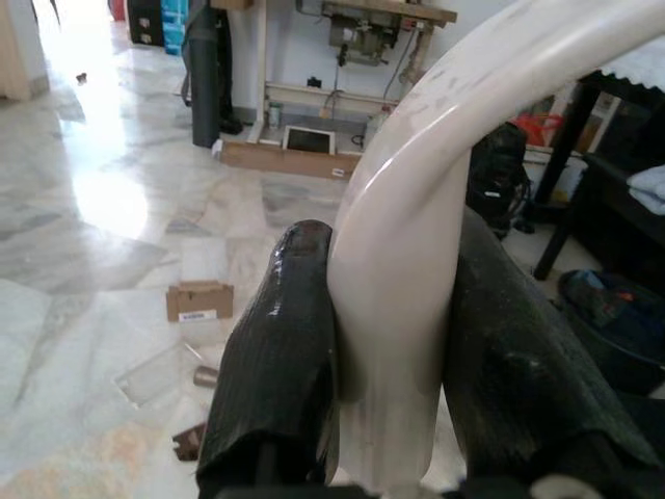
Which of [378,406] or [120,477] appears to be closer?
[378,406]

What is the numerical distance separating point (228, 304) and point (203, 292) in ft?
0.237

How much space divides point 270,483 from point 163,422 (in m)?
0.883

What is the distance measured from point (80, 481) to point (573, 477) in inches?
35.13

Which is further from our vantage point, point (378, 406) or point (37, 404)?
point (37, 404)

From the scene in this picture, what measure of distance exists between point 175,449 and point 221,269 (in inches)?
22.25

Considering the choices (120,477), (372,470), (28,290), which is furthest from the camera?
(28,290)

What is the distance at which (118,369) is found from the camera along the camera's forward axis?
916 mm

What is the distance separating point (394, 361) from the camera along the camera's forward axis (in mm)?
70

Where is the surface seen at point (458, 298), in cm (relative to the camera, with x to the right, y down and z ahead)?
(2.0, 0.9, 6.7)

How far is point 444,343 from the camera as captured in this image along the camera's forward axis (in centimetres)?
7.0

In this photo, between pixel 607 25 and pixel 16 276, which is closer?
pixel 607 25

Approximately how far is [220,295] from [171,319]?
14.2 cm

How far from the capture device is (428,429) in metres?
0.089

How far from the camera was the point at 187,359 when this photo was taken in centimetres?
96.5

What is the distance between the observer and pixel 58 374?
2.910ft

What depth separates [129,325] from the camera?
101.9cm

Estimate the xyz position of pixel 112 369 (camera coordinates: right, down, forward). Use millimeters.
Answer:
(-482, 277, 914)

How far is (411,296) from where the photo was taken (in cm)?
6.2

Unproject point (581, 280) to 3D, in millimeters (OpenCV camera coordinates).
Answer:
(590, 88, 993)

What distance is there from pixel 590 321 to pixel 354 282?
3.357ft

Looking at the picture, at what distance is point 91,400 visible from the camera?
2.791ft

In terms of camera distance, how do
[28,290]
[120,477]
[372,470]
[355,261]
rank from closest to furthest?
[355,261]
[372,470]
[120,477]
[28,290]
